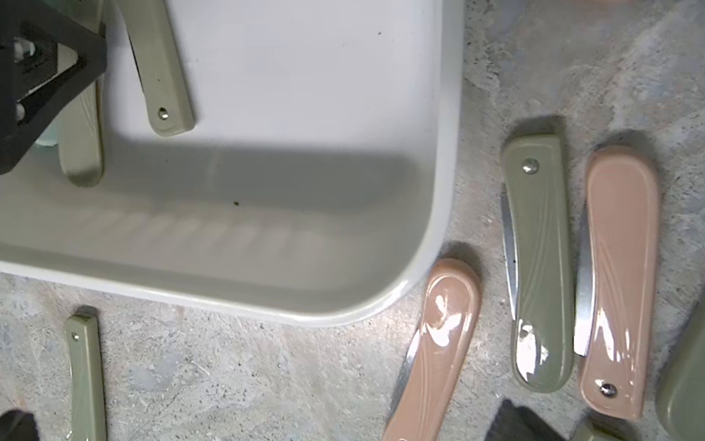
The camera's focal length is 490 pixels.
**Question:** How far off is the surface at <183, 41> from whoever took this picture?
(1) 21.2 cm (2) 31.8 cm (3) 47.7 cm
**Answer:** 1

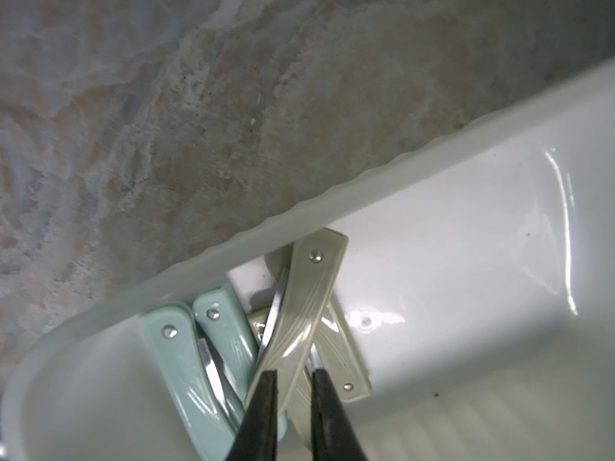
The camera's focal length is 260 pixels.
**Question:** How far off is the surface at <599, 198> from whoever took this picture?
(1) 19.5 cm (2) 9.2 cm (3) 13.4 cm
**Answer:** 3

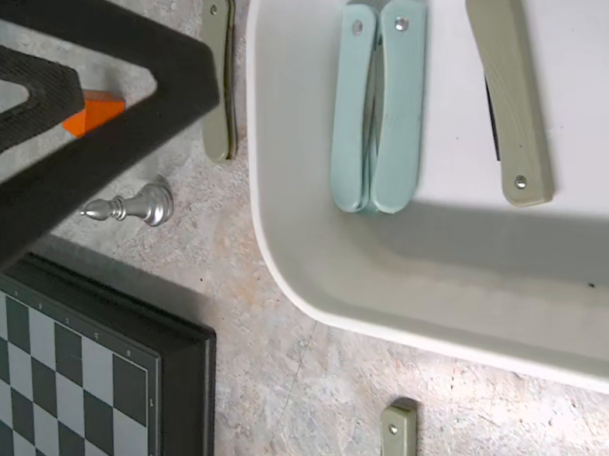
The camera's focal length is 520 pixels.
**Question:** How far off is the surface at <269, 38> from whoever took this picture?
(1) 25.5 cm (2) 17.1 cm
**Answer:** 1

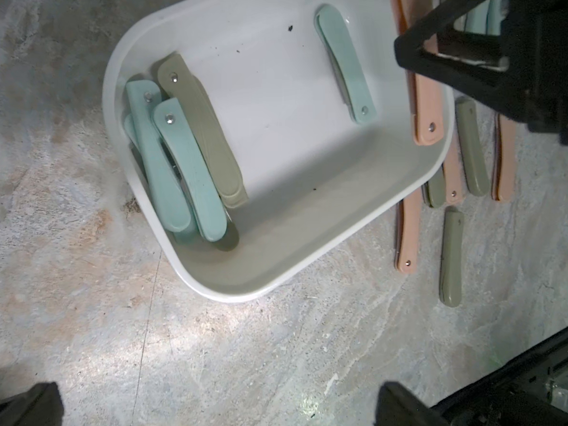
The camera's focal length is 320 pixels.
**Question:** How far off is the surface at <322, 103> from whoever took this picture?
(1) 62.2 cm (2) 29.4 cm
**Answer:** 2

